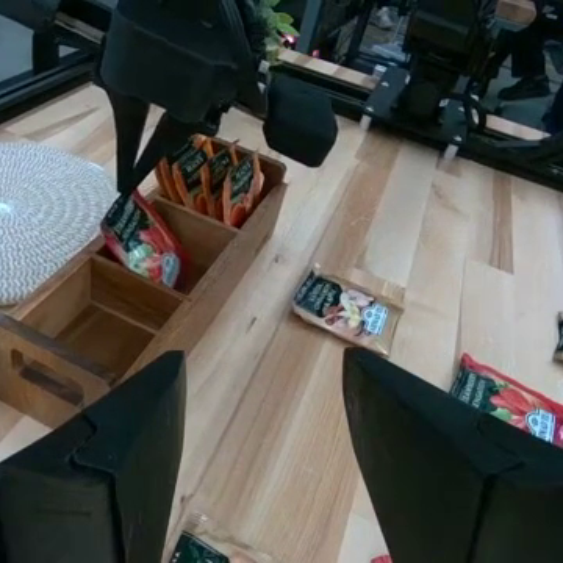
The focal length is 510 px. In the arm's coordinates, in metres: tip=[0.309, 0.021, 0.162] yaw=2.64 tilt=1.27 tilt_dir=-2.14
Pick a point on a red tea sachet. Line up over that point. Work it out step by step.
Red tea sachet: pixel (485, 388)
Where the gripper would land: below the image
Error right in the image ≈ 0.199 m
Error up in the image ≈ 0.153 m
Image right, in the arm's axes = (cos(yaw), sin(yaw)) = (cos(2.64), sin(2.64)) = (-0.877, 0.481)
Image up, in the arm's axes = (-sin(yaw), cos(yaw)) = (-0.481, -0.877)
Move = error right · image right + error up · image up = 0.199 · (-0.877, 0.481) + 0.153 · (-0.481, -0.877) = (-0.248, -0.038) m
Target = tip + move = (0.309, 0.021) + (-0.248, -0.038) = (0.061, -0.017) m
Distance to move = √((-0.248)² + (-0.038)²) = 0.251 m
Lined up before moving (within 0.02 m)? 0.251 ≥ 0.02, so no
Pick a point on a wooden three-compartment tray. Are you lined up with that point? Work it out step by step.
Wooden three-compartment tray: pixel (102, 319)
Where the gripper would land: below the image
Error right in the image ≈ -0.058 m
Error up in the image ≈ 0.166 m
Image right, in the arm's axes = (cos(yaw), sin(yaw)) = (cos(2.64), sin(2.64)) = (-0.877, 0.481)
Image up, in the arm's axes = (-sin(yaw), cos(yaw)) = (-0.481, -0.877)
Move = error right · image right + error up · image up = -0.058 · (-0.877, 0.481) + 0.166 · (-0.481, -0.877) = (-0.029, -0.173) m
Target = tip + move = (0.309, 0.021) + (-0.029, -0.173) = (0.280, -0.152) m
Distance to move = √((-0.029)² + (-0.173)²) = 0.175 m
Lined up (within 0.02 m)? 0.175 ≥ 0.02, so no
